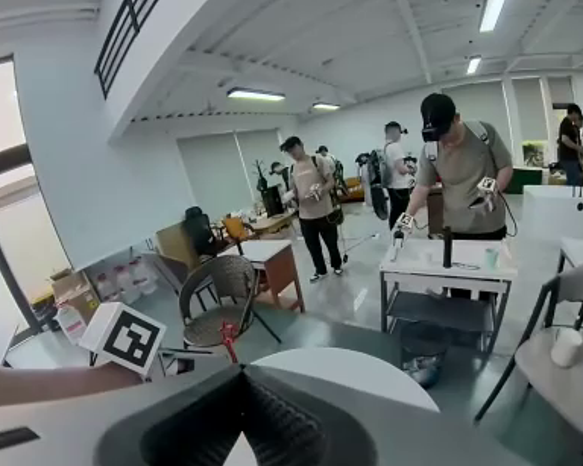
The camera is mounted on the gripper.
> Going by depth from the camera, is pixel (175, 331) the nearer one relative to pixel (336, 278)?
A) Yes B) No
A
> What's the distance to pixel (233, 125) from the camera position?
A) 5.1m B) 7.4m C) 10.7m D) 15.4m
A
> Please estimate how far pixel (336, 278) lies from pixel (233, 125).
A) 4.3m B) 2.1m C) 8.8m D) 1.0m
A
